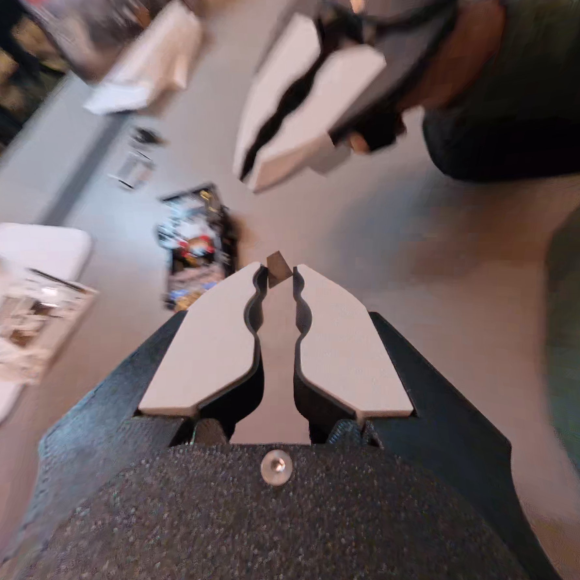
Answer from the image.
Query: How far from the camera would you say the spot at pixel (226,170) is?
(A) 19.3 cm
(B) 52.8 cm
(C) 11.7 cm
(D) 31.9 cm
Result: (D)
Query: Give the depth of the spot at pixel (221,142) relative to the camera.
(A) 112.8 cm
(B) 33.7 cm
(C) 206.2 cm
(D) 61.7 cm
Result: (B)
Query: How far from the camera would you say the spot at pixel (56,175) is?
(A) 36.4 cm
(B) 25.3 cm
Result: (A)
Query: Looking at this photo, what's the depth of the spot at pixel (427,4)?
(A) 11.6 cm
(B) 33.6 cm
(C) 19.8 cm
Result: (A)
Query: Of the two, the spot at pixel (204,334) and the spot at pixel (507,565), which is closest to the camera?
(A) the spot at pixel (204,334)
(B) the spot at pixel (507,565)
Result: (B)
